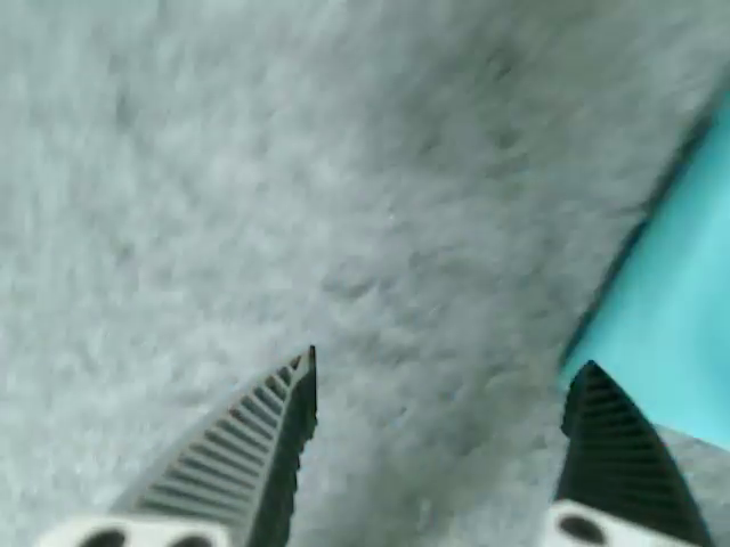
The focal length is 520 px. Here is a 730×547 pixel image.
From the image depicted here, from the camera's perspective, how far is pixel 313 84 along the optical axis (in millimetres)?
154

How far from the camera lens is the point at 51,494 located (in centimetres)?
22.2

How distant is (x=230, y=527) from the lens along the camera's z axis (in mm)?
76

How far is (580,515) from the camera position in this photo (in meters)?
0.071

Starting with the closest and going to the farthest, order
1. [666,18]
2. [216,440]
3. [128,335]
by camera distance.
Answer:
[216,440] < [666,18] < [128,335]

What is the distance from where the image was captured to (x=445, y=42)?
0.485 feet

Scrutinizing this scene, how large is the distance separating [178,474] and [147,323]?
0.119 metres

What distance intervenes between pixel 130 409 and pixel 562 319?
6.78 inches

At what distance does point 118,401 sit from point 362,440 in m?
0.099

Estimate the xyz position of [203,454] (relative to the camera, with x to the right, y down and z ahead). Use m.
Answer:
(-0.026, 0.032, 0.091)

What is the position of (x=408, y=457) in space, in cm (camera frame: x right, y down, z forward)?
(2.3, 7.8, 21.7)

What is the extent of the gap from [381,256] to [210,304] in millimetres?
65

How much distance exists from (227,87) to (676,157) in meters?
0.142

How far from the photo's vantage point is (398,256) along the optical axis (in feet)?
0.598

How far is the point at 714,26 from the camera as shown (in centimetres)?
14.3

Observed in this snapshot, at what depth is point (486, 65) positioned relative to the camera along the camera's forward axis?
0.151 metres

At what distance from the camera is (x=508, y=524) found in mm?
235

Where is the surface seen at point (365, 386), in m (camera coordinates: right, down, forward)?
(0.005, 0.046, 0.204)

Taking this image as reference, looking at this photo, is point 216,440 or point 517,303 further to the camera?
point 517,303

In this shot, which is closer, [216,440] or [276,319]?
[216,440]

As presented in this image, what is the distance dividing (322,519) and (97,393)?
0.360ft

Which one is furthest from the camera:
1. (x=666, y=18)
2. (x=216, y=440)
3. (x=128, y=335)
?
(x=128, y=335)
